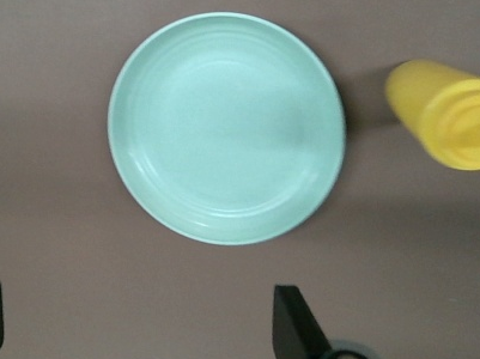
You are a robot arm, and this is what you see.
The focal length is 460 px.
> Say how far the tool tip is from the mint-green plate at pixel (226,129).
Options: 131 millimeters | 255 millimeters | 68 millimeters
255 millimeters
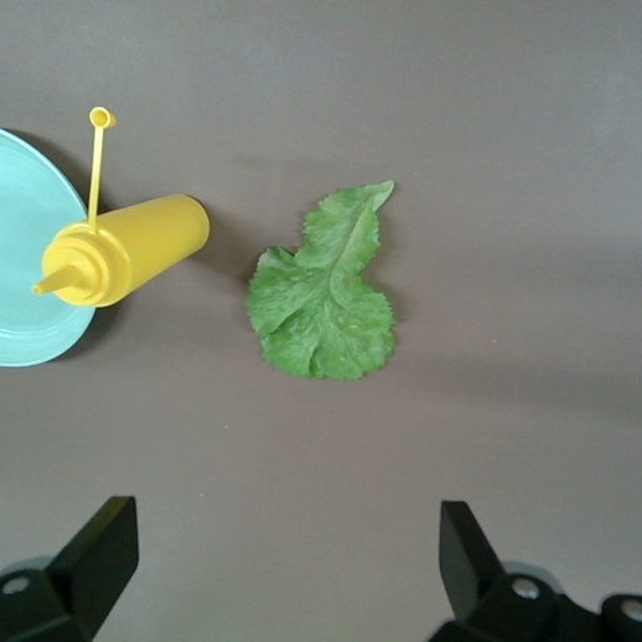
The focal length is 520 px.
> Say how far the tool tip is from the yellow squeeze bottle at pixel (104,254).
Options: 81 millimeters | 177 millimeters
177 millimeters
